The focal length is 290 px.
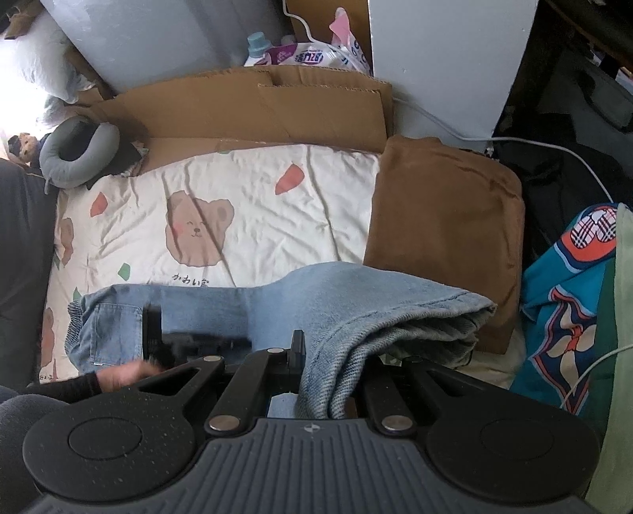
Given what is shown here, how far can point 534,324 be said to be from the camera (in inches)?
15.28

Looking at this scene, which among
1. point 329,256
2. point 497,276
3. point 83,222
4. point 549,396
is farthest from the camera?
point 83,222

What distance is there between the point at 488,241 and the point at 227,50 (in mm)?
659

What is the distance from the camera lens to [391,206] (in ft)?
1.401

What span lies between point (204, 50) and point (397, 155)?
47.8cm

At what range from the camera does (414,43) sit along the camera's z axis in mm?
327

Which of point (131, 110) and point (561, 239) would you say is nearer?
point (561, 239)

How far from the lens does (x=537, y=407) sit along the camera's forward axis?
2.00 inches

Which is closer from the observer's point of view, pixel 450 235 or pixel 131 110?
pixel 450 235

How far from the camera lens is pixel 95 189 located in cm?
64.3

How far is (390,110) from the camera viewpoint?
1.499 ft

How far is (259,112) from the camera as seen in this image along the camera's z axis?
22.16 inches

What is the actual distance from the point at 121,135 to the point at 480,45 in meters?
0.964

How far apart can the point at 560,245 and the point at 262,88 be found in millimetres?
574

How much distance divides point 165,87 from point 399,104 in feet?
1.745

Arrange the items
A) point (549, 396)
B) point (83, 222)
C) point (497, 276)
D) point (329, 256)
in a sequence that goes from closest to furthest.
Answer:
point (549, 396)
point (497, 276)
point (329, 256)
point (83, 222)

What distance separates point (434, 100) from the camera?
1.412ft

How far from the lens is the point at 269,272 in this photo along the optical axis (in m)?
0.557

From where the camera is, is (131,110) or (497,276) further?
(131,110)

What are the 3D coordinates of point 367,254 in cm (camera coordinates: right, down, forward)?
(7.8, -2.3, 44.2)

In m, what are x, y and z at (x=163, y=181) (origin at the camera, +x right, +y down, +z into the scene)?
(-0.398, -0.228, 0.667)

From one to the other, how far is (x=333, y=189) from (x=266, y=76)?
268 millimetres

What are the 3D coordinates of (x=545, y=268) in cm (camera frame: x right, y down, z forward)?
(35.7, -0.1, 35.3)
